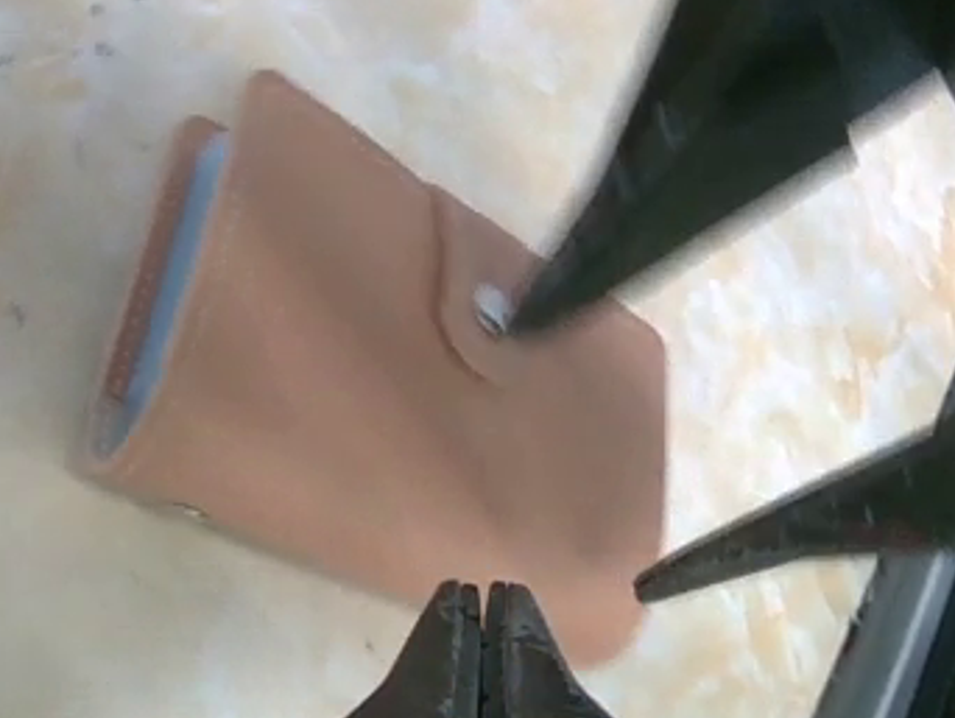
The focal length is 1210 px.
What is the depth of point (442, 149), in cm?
26.3
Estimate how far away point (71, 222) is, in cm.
19.7
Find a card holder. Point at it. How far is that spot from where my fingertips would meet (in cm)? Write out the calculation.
Where the fingertips would meet: pixel (483, 615), depth ≈ 14.9 cm
Card holder: pixel (417, 451), depth ≈ 19.8 cm
Forward = object depth − fingertip depth = 19.8 − 14.9 = 4.9 cm
Right of the fingertips ≈ -1.1 cm
Down from the fingertips ≈ -2.0 cm
Total distance = √(forward² + right² + down²) = √(4.9² + (-1.1)² + (-2.0)²) = 5.4 cm
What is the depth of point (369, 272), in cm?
19.8
